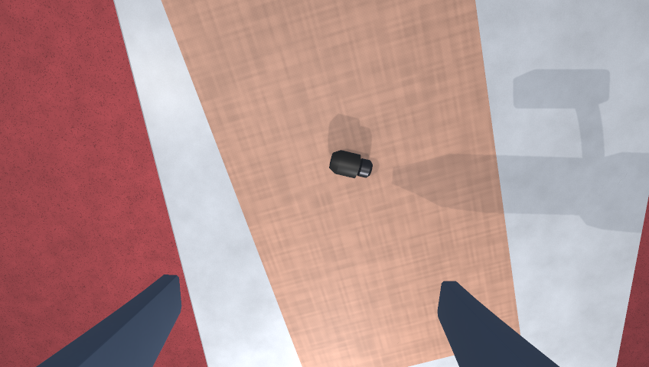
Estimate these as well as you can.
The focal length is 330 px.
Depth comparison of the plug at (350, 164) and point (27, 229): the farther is point (27, 229).
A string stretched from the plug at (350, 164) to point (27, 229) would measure 138.9 centimeters.
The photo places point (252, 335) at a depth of 40.1 centimeters.
